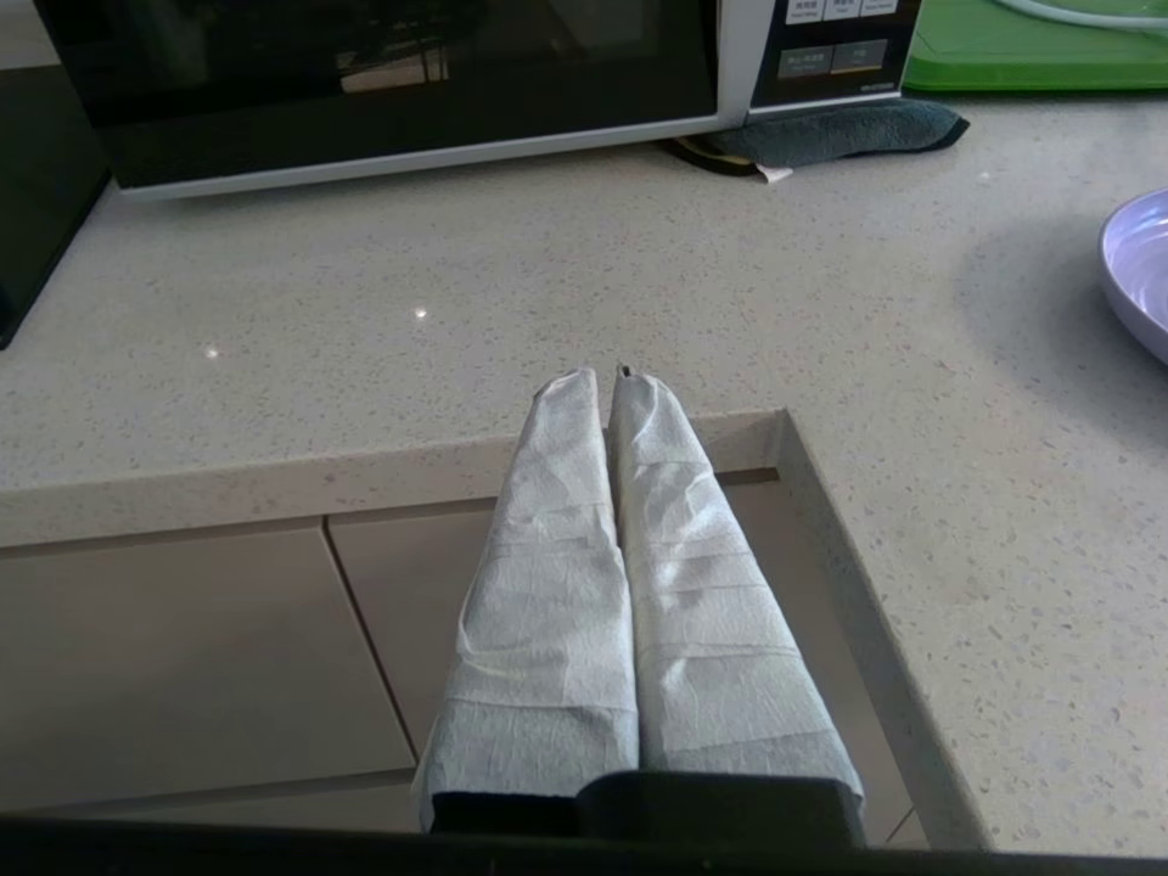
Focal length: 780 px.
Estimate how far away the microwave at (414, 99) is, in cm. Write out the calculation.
Actual size ≈ 45.9 cm
Endpoints: (80, 99), (883, 99)
Size in pixels = 883 - 80 = 803 px
Depth = focal length · actual size / size in pixels = 780 · 45.9 / 803 = 44.6 cm
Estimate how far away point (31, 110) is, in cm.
61.8
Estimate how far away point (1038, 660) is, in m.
0.257
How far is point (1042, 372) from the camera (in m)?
0.342
